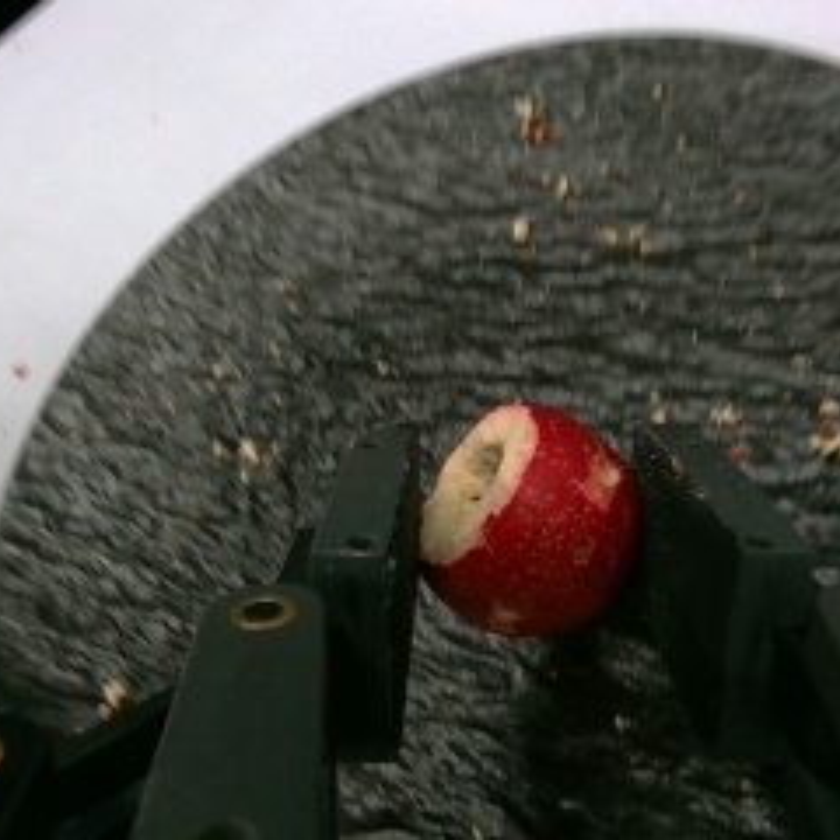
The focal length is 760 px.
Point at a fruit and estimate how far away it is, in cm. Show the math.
Pixel: (533, 498)
Edge pixels: (482, 623), (581, 426)
Size in the image = √((581 − 482)² + (623 − 426)²) = 220 px
Actual size ≈ 2.6 cm
Depth = focal length × actual size / size in the image = 760 × 2.6 / 220 = 9.0 cm
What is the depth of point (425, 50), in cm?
25.2
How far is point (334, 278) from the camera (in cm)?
18.7
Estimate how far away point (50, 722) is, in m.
0.132
